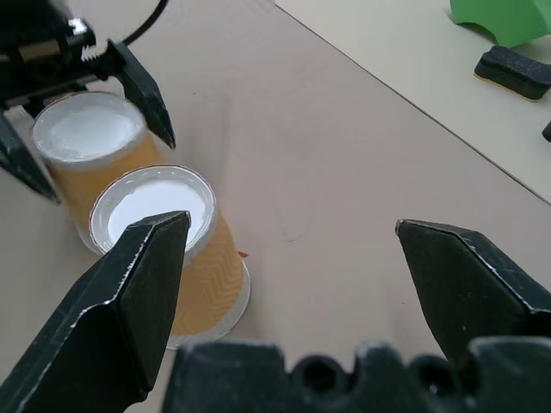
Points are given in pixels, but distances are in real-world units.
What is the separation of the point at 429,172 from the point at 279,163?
11.8cm

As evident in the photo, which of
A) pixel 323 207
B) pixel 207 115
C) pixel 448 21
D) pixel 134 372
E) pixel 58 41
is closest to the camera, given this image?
pixel 134 372

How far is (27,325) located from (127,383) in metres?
0.176

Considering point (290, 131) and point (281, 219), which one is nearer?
point (281, 219)

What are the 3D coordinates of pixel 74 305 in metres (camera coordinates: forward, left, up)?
(0.058, 0.034, -0.017)

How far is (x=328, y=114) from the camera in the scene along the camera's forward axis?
0.314m

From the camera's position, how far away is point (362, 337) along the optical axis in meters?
0.190

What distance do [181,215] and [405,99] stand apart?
29.6 cm

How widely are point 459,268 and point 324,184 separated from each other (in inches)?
7.50

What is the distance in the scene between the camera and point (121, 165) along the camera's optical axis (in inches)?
6.95

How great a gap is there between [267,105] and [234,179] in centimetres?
9.7

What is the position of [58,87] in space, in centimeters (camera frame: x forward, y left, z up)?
(20.4, 12.8, 7.2)

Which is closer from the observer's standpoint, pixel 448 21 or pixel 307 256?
pixel 307 256

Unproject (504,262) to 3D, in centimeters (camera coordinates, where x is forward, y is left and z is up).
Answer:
(6.7, -4.6, -1.1)

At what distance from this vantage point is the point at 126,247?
70 mm

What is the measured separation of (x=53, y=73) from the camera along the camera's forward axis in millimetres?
200

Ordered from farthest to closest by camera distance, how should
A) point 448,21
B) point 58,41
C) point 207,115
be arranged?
point 448,21, point 207,115, point 58,41

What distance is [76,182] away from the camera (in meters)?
0.176

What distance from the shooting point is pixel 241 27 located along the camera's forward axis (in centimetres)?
41.7

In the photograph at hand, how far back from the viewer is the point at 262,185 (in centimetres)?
26.1

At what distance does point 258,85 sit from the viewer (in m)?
0.342

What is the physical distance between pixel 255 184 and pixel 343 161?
75 mm
